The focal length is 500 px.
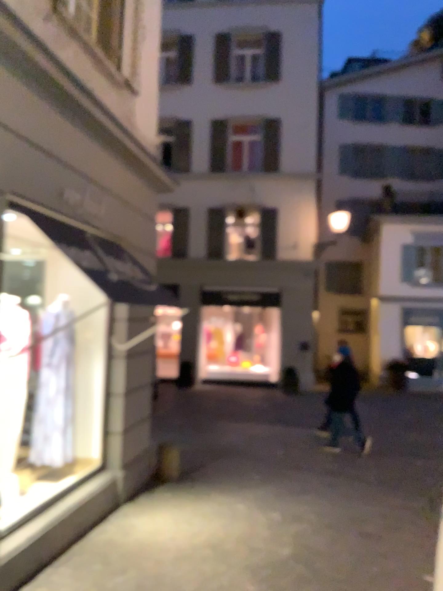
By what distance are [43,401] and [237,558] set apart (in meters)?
2.27

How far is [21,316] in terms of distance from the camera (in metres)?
4.32

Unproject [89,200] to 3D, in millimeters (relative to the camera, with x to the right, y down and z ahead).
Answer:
(-1160, -783, 4461)

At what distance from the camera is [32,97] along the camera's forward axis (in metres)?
3.51

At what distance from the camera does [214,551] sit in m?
4.22

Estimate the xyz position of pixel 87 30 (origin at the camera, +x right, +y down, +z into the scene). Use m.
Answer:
(-1.20, -2.33, 4.52)

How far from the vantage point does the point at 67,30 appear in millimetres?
4141

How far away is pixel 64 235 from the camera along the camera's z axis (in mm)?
3779

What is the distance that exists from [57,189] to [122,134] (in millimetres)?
1335

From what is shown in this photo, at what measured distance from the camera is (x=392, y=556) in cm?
430

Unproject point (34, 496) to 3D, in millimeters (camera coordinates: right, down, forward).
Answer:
(-1571, 1750, 4242)

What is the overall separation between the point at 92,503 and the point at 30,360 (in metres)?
1.46

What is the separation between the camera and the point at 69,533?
4.18 metres

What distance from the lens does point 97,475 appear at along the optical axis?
4949 millimetres

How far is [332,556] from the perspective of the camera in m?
4.23
